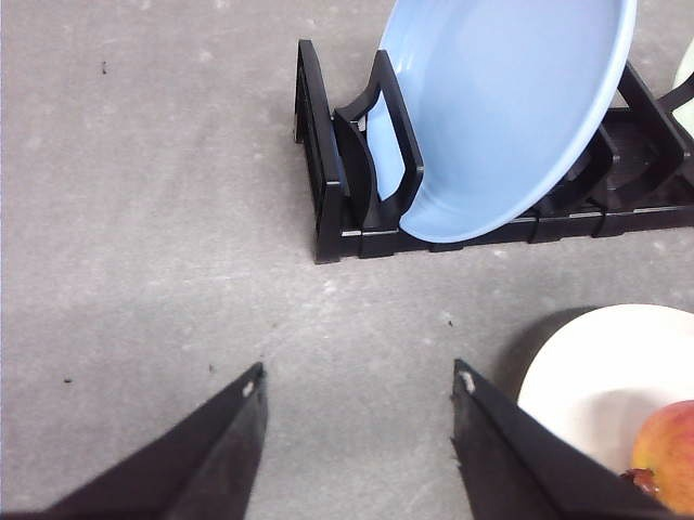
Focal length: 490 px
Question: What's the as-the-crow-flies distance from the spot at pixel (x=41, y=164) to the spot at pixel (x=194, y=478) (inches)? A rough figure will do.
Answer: Just about 13 inches.

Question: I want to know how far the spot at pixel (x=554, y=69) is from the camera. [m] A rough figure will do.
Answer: Its depth is about 0.25 meters.

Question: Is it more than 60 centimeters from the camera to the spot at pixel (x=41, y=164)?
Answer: no

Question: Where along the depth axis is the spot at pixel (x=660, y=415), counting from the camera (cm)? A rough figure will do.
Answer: Estimated at 27 centimeters.

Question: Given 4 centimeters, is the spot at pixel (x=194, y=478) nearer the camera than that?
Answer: no

